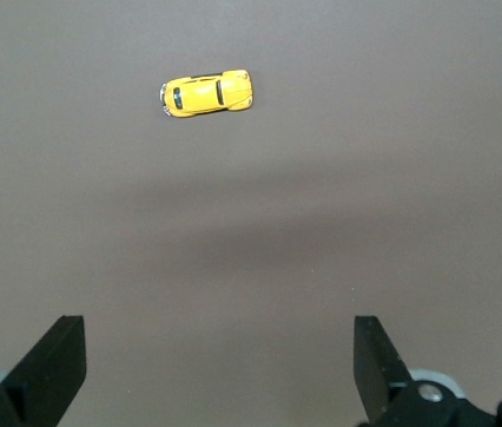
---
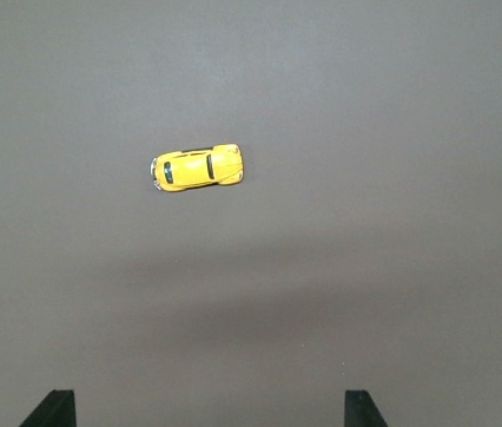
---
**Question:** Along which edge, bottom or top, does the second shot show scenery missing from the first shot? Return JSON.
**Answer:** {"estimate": "top"}

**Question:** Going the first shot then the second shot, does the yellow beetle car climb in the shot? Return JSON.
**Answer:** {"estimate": "no"}

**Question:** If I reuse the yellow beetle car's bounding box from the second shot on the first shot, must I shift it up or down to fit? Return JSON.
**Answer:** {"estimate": "up"}

